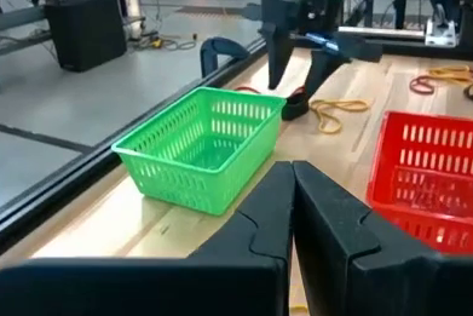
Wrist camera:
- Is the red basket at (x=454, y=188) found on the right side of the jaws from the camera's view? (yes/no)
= Yes
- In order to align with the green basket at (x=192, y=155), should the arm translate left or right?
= left
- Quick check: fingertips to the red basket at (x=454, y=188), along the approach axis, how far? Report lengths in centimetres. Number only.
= 21.7
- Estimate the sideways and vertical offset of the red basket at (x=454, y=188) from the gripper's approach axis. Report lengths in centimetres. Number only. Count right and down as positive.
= 16.8, 13.2
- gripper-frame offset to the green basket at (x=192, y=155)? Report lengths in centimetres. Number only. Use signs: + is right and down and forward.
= -8.4, 13.8, 29.6
